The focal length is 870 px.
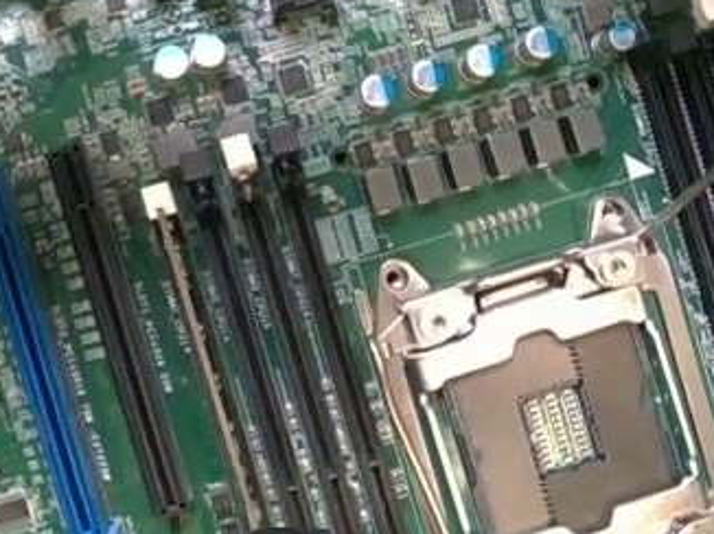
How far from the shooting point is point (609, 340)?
224mm

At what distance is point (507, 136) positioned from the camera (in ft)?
0.701

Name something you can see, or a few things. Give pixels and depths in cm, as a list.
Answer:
- ram (204, 364): 20.6 cm

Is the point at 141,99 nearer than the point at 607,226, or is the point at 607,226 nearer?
the point at 141,99

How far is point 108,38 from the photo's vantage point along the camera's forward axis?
203mm

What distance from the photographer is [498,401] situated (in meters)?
0.219

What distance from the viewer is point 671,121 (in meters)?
0.223

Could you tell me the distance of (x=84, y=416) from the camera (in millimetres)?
204

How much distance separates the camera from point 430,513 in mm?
217

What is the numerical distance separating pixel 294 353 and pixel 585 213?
0.081 metres

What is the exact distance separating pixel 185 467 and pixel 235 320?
3.8 cm

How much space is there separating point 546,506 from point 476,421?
0.027 metres

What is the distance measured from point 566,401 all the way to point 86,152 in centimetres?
13.3

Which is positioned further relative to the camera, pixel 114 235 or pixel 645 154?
pixel 645 154

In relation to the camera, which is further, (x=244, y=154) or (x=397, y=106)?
(x=397, y=106)

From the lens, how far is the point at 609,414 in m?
0.224

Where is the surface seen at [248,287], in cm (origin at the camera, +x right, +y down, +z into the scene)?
(-2.7, 0.5, 20.9)

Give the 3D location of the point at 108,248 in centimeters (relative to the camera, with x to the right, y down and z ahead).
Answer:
(-5.8, -0.4, 19.6)
